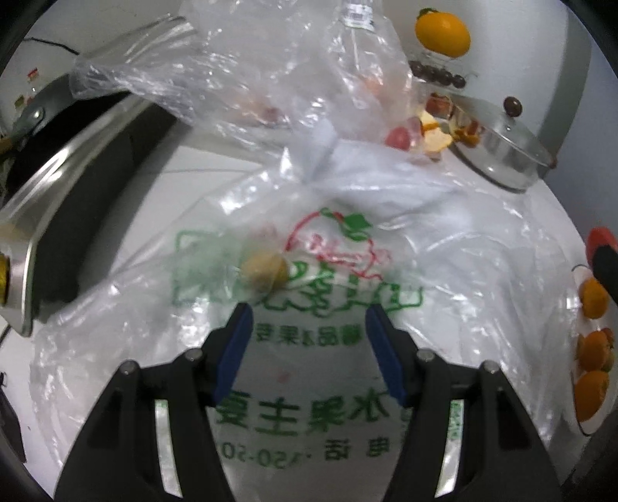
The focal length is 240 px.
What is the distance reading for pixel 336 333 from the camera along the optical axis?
0.125 m

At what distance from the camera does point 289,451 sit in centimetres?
8.6

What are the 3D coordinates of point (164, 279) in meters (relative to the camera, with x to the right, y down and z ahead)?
(-0.083, 0.018, 0.119)

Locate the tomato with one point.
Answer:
[599,241]

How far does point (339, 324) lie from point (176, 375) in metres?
0.090

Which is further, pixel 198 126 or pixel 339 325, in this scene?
pixel 198 126

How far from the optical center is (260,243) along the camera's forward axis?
0.123m

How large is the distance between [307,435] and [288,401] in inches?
0.85

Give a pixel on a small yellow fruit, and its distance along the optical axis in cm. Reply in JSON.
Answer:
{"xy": [265, 270], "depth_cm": 12.5}

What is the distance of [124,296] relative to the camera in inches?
4.68

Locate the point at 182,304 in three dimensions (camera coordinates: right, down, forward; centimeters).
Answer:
(-7.1, 3.1, 11.9)

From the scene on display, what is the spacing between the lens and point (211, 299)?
0.411 feet

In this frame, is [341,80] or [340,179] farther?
[341,80]

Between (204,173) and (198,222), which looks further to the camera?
(204,173)

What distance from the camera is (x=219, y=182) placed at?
19.9 cm

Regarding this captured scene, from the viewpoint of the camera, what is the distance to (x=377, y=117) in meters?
0.169

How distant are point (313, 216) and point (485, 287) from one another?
0.414 feet

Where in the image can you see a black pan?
(56,134)

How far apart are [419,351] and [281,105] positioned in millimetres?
179

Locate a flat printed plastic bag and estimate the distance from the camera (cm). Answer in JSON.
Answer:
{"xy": [309, 348], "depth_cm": 12.1}

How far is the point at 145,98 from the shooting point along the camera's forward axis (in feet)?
0.521
